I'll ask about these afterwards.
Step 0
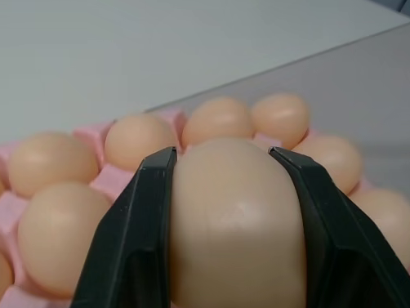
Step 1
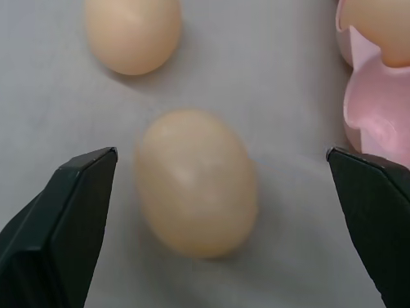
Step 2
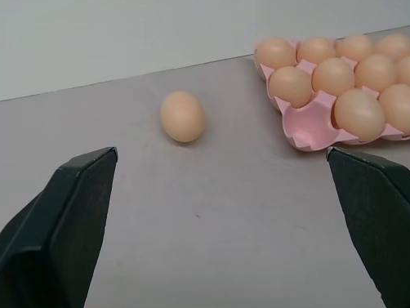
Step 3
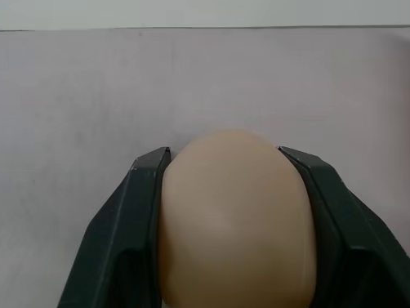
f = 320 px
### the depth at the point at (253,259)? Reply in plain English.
It's roughly 2.6 inches from the lens.

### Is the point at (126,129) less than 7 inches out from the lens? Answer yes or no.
yes

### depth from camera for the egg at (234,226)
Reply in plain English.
Maybe 2.6 inches.

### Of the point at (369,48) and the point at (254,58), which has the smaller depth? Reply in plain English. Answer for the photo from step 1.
The point at (369,48) is the nearer one.

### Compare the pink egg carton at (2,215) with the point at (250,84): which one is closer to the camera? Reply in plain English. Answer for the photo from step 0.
The pink egg carton at (2,215).

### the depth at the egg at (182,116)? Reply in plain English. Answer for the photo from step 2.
The egg at (182,116) sits about 10.8 inches away.

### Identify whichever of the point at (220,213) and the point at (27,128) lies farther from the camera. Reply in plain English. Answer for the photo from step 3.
I'd go with the point at (27,128).

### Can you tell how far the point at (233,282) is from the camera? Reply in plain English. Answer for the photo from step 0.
The depth is 2.7 inches.

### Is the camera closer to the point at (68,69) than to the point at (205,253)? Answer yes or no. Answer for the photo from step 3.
no

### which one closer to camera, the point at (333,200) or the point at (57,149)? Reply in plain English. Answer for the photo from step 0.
That would be the point at (333,200).

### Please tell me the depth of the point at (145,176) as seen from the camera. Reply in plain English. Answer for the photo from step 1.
4.0 inches.

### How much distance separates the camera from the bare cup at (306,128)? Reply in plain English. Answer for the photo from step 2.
It's about 12.0 inches away.

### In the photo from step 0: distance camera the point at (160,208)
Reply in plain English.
2.6 inches.

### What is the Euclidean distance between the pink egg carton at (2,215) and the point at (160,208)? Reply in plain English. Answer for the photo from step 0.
Close to 3.9 inches.

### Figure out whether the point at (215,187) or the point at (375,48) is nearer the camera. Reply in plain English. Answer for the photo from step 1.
The nearer one is the point at (215,187).

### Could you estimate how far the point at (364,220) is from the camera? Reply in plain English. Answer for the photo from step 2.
3.4 inches from the camera.

